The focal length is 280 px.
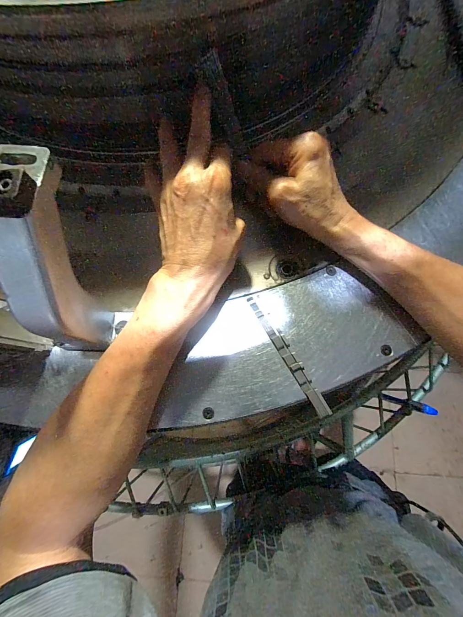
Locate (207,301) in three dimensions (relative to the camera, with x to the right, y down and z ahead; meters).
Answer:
(-0.021, -0.006, 0.247)

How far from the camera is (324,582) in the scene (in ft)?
0.88

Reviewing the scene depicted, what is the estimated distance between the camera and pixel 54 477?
0.21m

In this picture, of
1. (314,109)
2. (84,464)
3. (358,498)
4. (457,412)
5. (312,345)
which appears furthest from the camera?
(457,412)

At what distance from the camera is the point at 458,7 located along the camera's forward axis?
404 millimetres

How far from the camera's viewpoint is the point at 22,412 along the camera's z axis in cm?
28.3

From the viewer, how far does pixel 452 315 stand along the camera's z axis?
25.3cm

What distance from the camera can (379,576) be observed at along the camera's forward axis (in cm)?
26.3

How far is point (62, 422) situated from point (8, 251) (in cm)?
13.9

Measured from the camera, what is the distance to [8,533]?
8.29 inches

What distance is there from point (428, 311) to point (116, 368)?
0.29 metres

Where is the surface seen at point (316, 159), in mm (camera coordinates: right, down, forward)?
(77, -134, 255)

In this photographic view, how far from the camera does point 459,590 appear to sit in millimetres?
239

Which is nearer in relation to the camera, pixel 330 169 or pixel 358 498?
pixel 330 169

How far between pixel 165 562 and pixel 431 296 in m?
1.61

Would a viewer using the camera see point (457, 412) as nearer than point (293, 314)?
No

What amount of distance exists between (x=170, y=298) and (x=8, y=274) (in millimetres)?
107

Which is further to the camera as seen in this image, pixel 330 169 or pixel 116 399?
pixel 330 169

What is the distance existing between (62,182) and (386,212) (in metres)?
0.38

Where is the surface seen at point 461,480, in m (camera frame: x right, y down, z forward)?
(1.112, 0.829, 1.363)

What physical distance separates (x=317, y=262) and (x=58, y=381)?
0.30m

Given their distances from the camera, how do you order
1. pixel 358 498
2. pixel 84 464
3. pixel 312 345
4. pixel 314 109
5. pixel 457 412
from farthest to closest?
pixel 457 412 → pixel 358 498 → pixel 314 109 → pixel 312 345 → pixel 84 464

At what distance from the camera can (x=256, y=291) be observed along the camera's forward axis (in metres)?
0.31
